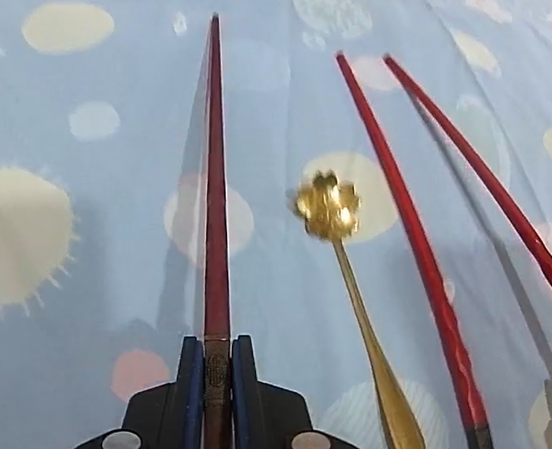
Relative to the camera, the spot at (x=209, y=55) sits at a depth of 0.244 meters.
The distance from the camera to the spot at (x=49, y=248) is 0.169 meters.
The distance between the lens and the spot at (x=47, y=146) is 0.194 meters.
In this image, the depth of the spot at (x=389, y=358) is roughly 0.172 meters.
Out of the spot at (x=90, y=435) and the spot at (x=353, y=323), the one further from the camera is the spot at (x=353, y=323).
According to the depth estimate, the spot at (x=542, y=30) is 0.346 meters from the camera.
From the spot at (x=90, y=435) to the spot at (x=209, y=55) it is 0.192 meters.
